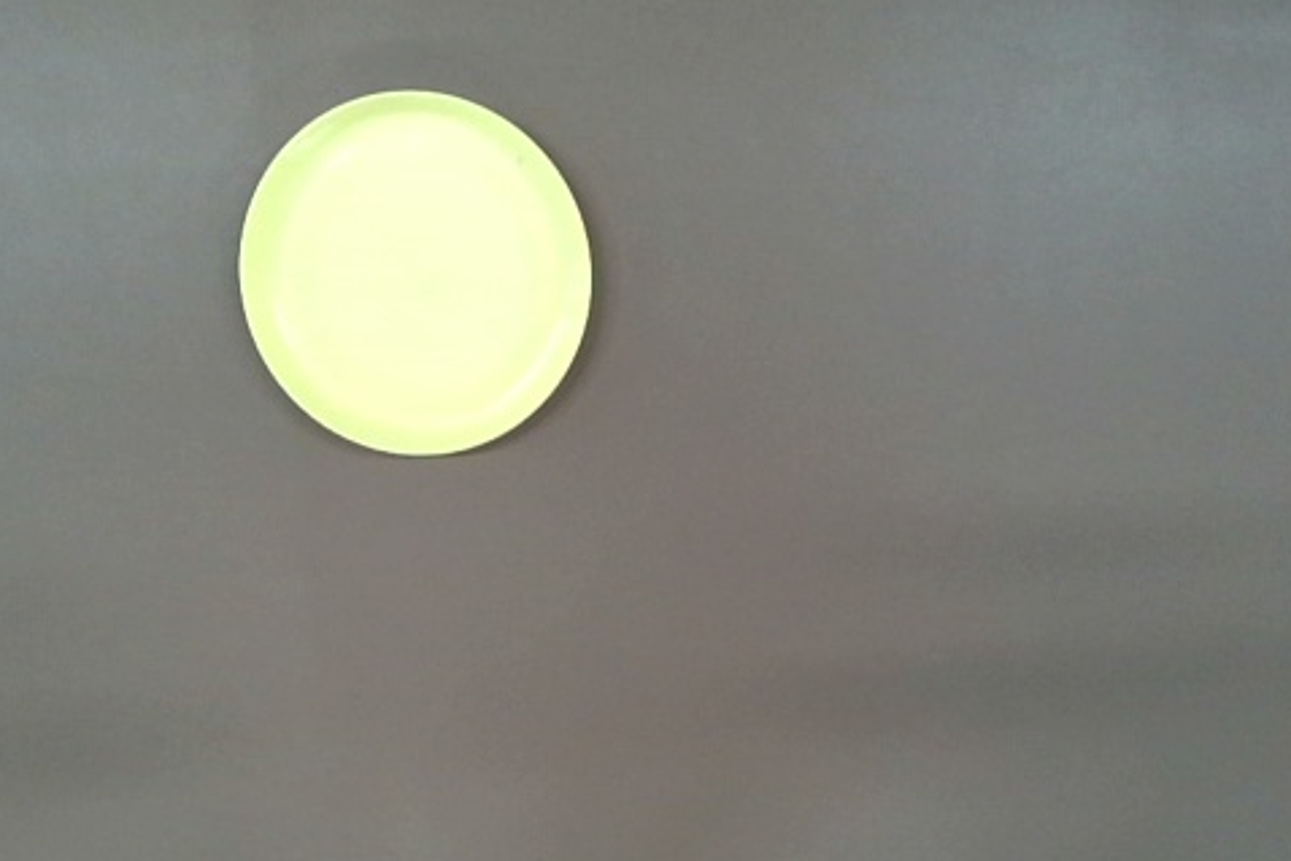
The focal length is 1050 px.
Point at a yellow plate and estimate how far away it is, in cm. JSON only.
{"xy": [414, 268], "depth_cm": 56.1}
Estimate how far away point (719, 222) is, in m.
0.55
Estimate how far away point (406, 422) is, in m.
0.58
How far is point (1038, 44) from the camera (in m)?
0.53
